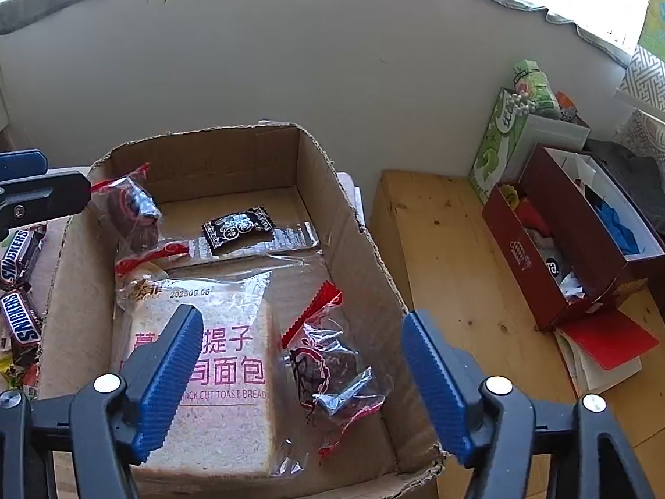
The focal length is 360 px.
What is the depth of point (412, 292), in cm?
55.7
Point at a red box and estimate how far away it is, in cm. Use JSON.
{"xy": [547, 303], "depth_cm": 48.0}
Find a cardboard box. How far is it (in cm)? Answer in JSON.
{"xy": [214, 172], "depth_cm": 29.5}
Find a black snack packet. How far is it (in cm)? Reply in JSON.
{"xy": [224, 229], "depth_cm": 26.0}
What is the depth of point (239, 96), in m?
0.676
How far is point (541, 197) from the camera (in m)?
0.573
